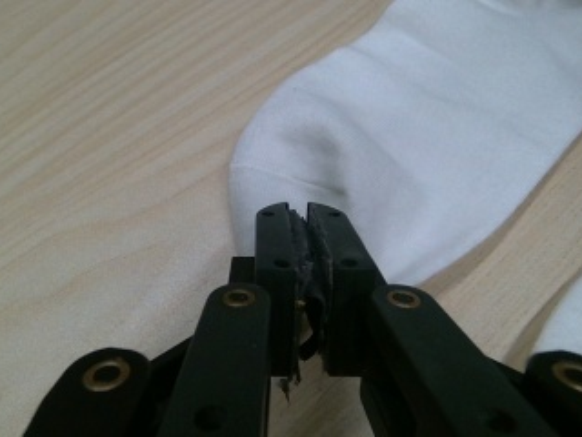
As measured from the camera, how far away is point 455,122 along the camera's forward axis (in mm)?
139

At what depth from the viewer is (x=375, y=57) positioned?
153mm

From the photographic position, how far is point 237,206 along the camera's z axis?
4.41 inches

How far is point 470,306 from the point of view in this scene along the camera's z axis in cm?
11.0

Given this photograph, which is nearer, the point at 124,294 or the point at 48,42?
the point at 124,294

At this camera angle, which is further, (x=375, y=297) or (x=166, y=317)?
(x=166, y=317)

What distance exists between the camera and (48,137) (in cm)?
13.6

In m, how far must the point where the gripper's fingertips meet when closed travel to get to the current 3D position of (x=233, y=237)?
0.02

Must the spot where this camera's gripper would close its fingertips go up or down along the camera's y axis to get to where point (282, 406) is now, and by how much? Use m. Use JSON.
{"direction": "down", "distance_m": 0.038}

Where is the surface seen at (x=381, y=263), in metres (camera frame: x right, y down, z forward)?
(0.022, 0.011, 0.099)

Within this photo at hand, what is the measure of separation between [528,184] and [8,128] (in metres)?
0.18

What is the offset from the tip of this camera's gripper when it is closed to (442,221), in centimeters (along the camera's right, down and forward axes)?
(4.4, -0.7, 0.8)

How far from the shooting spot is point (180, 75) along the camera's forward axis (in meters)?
0.15

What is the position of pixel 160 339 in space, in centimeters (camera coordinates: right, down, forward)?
(-3.5, 3.3, 10.5)

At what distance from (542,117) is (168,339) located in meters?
0.14

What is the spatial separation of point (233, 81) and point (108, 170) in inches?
2.23

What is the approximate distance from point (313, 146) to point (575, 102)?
0.10m

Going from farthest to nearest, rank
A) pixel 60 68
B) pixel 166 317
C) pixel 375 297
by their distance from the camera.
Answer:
pixel 60 68
pixel 166 317
pixel 375 297

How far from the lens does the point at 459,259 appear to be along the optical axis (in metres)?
0.12

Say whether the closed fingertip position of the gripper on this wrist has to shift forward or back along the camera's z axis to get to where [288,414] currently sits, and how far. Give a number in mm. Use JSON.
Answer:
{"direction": "back", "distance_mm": 17}

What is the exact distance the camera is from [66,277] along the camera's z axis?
0.368ft

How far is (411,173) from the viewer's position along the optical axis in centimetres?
12.9

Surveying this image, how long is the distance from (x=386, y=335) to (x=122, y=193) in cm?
9.7

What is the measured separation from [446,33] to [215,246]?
124 millimetres

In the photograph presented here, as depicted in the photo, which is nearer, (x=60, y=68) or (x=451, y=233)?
(x=451, y=233)

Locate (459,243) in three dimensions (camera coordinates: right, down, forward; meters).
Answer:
(0.049, 0.007, 0.118)

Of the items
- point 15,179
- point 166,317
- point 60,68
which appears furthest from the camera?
point 60,68
